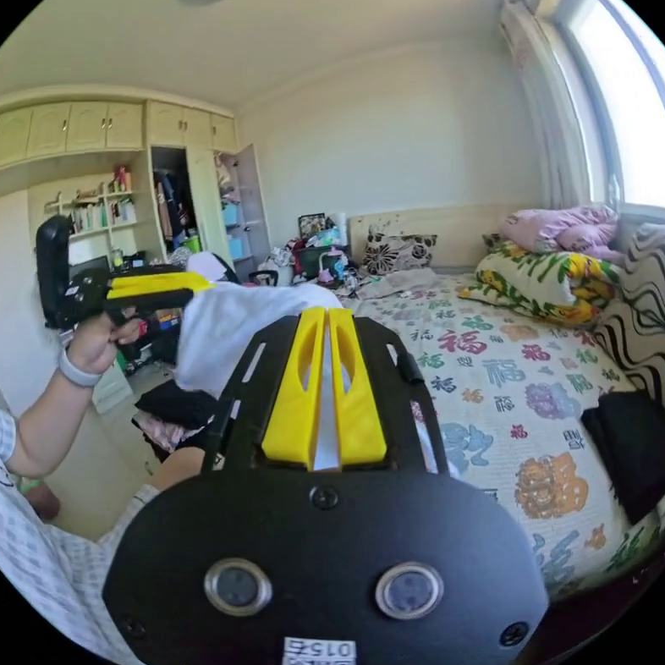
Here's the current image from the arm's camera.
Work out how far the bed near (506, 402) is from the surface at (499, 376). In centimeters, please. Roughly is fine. Looks like 12 centimeters.
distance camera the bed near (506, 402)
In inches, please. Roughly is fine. The bed near (506, 402) sits about 21 inches away.
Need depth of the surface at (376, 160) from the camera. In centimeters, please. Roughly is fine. It's roughly 183 centimeters from the lens.
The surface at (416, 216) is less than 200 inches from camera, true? Yep
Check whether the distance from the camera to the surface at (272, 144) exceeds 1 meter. Yep
